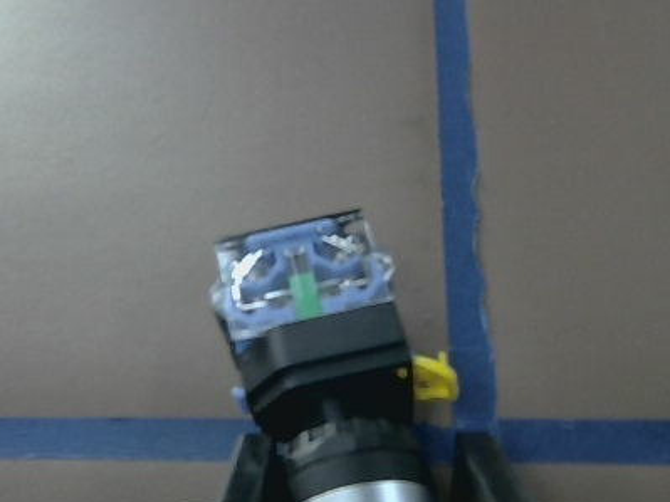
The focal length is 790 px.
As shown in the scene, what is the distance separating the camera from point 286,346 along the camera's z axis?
0.468 ft

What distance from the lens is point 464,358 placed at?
0.177 metres

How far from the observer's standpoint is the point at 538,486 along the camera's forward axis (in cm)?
16.0

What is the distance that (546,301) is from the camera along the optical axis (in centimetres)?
18.4

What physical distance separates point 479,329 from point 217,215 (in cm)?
7.4

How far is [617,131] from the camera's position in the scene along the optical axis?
0.695 ft

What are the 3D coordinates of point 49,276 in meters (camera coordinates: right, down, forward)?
(-0.073, 0.006, 0.198)

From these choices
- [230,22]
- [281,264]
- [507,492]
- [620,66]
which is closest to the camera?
[507,492]

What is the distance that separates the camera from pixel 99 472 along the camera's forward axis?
16.7 centimetres

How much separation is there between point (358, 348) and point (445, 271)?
5.6 centimetres

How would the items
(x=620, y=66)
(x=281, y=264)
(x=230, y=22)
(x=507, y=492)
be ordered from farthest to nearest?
(x=230, y=22) > (x=620, y=66) > (x=281, y=264) > (x=507, y=492)

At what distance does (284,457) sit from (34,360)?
0.075 meters

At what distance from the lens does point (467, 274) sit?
190 millimetres

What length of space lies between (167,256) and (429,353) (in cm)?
7.1

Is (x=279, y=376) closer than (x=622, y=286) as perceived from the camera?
Yes

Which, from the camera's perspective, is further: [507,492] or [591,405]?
[591,405]

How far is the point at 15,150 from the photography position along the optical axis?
224 mm

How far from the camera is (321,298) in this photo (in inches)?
5.92

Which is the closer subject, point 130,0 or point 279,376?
point 279,376

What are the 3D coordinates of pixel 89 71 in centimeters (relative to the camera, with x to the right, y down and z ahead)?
(-7.5, -5.5, 24.0)

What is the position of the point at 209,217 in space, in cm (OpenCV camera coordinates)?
(-3.3, -0.9, 20.5)

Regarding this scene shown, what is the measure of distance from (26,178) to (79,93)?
0.034 meters

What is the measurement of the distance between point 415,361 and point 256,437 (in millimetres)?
34
